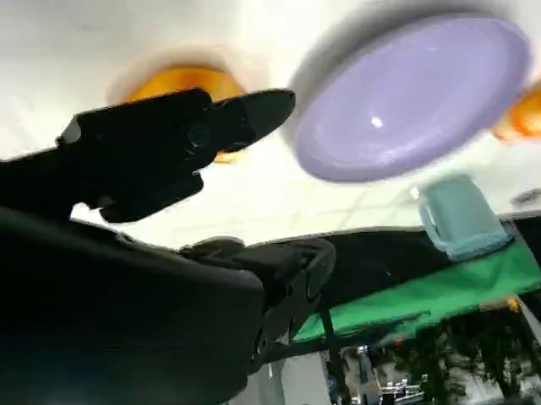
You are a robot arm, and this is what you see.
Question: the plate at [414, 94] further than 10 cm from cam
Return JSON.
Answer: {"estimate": true}

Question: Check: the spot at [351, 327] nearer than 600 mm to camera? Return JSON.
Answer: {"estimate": false}

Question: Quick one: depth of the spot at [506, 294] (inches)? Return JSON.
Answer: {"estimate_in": 42.3}

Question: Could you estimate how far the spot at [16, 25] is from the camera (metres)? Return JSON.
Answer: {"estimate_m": 0.180}

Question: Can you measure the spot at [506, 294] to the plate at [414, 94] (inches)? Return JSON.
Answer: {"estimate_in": 43.0}

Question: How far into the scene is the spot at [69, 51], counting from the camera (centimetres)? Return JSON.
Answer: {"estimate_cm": 19.9}

